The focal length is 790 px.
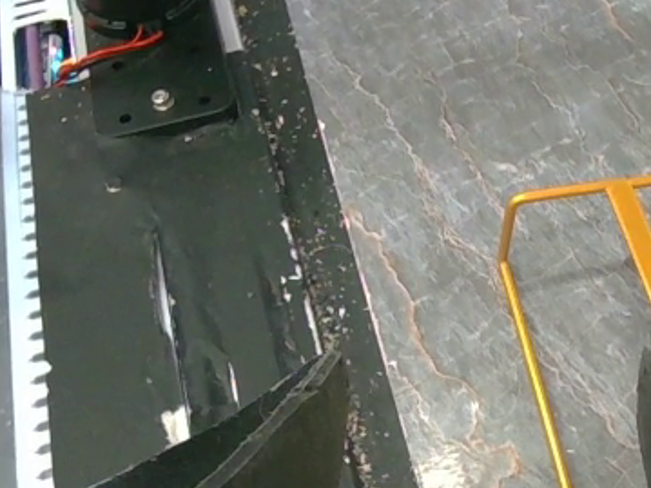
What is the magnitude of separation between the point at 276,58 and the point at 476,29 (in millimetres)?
114

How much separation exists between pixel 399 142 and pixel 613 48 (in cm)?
13.7

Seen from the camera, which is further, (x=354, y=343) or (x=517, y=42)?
(x=517, y=42)

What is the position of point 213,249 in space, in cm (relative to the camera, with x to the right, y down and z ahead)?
(-5.0, 0.3, 38.8)

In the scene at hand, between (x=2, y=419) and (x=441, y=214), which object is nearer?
(x=2, y=419)

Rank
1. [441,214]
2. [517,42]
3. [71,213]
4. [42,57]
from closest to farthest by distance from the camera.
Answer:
[441,214] → [71,213] → [517,42] → [42,57]

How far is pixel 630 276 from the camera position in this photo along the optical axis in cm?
34.5

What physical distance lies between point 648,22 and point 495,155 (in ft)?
0.44

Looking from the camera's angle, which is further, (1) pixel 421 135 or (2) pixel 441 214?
(1) pixel 421 135

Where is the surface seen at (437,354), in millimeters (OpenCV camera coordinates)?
(50, 48, 340)

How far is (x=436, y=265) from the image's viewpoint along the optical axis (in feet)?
1.20

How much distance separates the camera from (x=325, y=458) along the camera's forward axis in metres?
0.13

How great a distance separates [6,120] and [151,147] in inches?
3.26

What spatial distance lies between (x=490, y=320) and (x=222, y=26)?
0.804ft

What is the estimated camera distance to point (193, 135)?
42.9 centimetres

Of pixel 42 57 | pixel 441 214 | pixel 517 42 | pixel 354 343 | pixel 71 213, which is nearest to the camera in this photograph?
pixel 354 343

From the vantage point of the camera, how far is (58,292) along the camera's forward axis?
0.39 metres

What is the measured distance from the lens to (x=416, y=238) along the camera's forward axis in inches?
14.81

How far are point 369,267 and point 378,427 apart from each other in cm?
7.9

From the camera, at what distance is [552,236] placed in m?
0.36

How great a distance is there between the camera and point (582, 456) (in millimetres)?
304

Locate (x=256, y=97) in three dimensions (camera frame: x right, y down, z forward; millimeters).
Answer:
(-34, -79, 443)

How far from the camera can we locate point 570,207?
37.1cm
